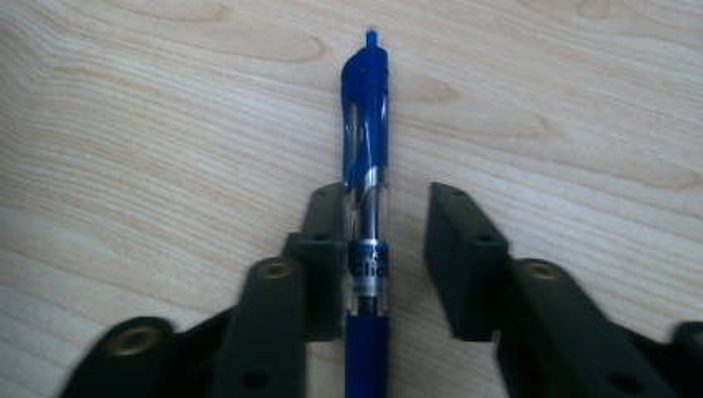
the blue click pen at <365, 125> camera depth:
0.10 metres
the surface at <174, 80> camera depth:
0.13 metres
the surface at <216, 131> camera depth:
0.12 metres
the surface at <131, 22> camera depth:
0.14 metres
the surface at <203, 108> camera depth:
0.13 metres
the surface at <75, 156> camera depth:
0.12 metres
